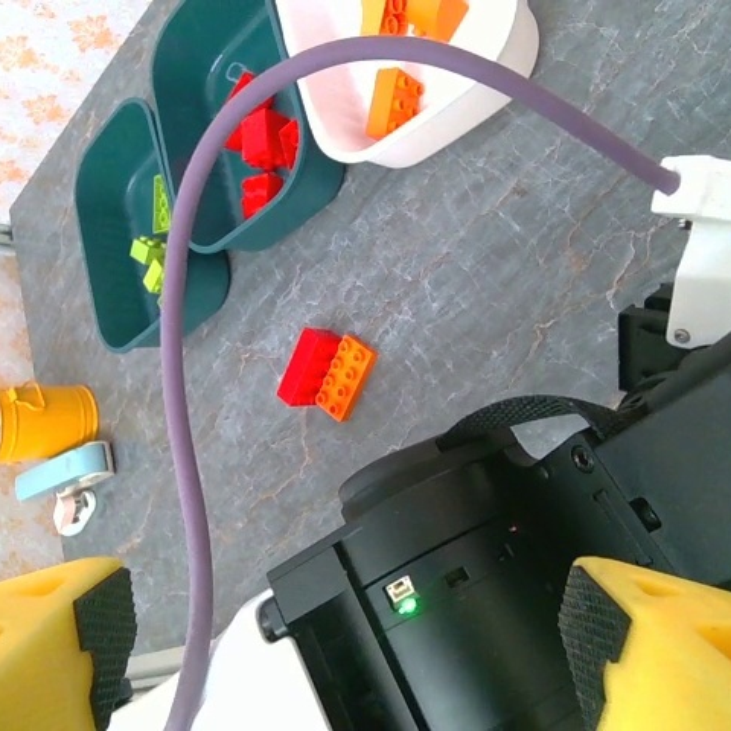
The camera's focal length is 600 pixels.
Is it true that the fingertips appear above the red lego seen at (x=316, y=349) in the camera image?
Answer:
No.
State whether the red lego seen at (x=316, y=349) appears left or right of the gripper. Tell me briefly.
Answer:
The red lego seen at (x=316, y=349)? left.
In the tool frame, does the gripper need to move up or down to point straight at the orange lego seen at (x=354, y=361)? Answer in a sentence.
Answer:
Move down.
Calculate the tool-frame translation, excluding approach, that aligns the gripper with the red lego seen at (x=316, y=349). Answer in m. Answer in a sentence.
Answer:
It's 0.023m to the left and 0.125m down in the gripper's frame.
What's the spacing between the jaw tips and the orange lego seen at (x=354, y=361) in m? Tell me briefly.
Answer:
Looks like 0.374m.
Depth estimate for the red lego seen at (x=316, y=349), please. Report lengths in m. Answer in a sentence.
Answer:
That's 0.469m.
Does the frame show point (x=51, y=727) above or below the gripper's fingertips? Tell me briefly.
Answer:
Point (x=51, y=727) appears below the gripper's fingertips in the frame.
